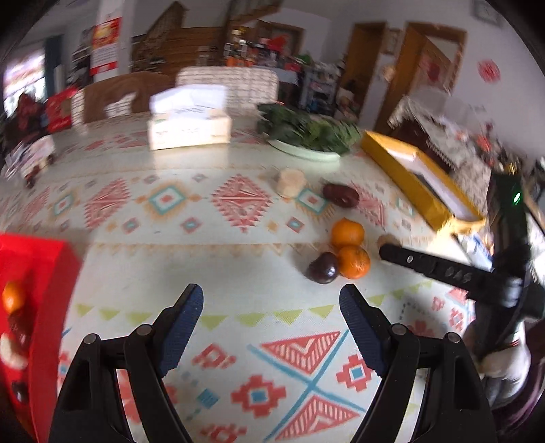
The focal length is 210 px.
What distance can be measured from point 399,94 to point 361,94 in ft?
2.950

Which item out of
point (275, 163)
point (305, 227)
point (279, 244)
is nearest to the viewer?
point (279, 244)

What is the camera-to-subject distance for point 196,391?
0.345 ft

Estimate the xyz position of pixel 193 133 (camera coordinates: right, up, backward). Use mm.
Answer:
(-130, 161, -306)

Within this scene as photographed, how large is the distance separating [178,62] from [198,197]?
146.99 inches

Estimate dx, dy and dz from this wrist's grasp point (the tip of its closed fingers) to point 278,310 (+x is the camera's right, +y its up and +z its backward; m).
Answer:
(0.006, -0.031, -0.031)

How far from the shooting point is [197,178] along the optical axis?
266 millimetres

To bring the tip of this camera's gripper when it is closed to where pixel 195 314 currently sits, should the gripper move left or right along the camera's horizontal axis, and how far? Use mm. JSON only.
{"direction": "left", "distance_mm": 39}

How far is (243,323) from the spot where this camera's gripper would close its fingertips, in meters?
0.047

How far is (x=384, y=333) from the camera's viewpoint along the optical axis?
0.221 feet

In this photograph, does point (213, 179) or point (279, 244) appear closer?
point (279, 244)

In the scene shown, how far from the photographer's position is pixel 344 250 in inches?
7.36

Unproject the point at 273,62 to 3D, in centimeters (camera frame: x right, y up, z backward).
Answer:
(2.0, 222.9, -215.0)

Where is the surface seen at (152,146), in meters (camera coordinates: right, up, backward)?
(-0.203, 0.140, -0.293)

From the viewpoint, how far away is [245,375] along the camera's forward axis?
121 mm

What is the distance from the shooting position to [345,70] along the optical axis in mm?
2756

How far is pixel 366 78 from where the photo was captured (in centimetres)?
241.5

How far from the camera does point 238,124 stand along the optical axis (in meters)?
0.430

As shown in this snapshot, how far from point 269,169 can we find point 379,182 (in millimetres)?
212

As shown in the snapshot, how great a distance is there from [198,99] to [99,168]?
0.687 feet

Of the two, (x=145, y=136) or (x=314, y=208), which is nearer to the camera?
(x=314, y=208)

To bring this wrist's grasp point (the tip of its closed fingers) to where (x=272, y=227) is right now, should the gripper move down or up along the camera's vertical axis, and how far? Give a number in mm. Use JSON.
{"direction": "up", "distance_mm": 38}

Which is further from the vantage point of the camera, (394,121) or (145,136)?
(394,121)

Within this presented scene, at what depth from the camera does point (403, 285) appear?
0.196m

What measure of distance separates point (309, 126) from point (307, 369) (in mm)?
360

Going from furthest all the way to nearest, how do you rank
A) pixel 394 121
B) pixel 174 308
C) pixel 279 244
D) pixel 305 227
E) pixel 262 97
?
pixel 394 121, pixel 262 97, pixel 305 227, pixel 279 244, pixel 174 308

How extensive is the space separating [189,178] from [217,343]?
0.213 meters
